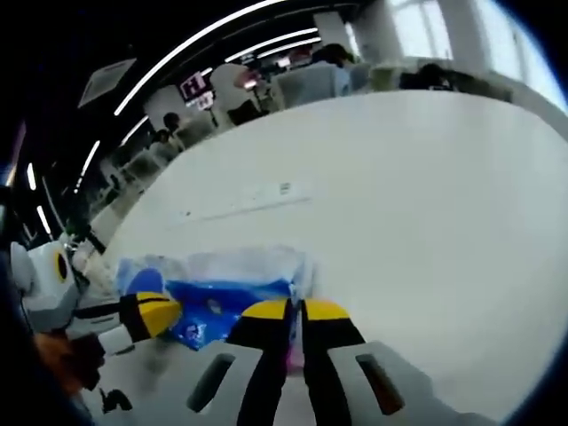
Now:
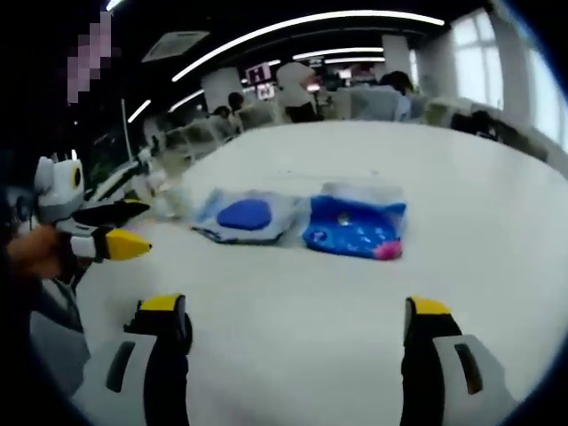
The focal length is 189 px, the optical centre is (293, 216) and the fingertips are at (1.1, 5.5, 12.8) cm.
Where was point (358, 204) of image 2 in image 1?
[222, 287]
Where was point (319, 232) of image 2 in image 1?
[191, 327]
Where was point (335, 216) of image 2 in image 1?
[206, 304]
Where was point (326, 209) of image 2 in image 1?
[190, 296]
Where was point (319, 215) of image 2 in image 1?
[189, 302]
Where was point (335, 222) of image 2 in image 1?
[208, 310]
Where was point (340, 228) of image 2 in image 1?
[215, 319]
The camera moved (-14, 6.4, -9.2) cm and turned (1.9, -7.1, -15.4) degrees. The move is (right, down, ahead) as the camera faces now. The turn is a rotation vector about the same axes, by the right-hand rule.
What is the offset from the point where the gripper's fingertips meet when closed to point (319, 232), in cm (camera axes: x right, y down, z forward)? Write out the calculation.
In image 1: (191, 327)
Lens distortion: too large to triangulate
Depth ~ 24.7 cm
Right of the camera = (x - centre x) * depth / focal length = (319 - 293) * 24.7 / 189 = 3.4 cm
Down from the camera = (y - centre y) * depth / focal length = (232 - 216) * 24.7 / 189 = 2.1 cm
Offset = (right, down, depth) - fingertips = (3.4, 2.1, 24.7) - (1.1, 5.5, 12.8) = (2.3, -3.4, 11.9) cm
Would the fingertips close on that exact spot? no
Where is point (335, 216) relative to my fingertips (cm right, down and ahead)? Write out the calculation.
In image 1: (206, 304)
Lens distortion: too large to triangulate
Depth ~ 25.1 cm
Right of the camera ~ 5.8 cm
Down from the camera ~ 0.1 cm
Offset = (right, down, depth) - fingertips = (5.8, 0.1, 25.1) - (1.1, 5.5, 12.8) = (4.7, -5.4, 12.3) cm
Would the fingertips close on that exact spot? no
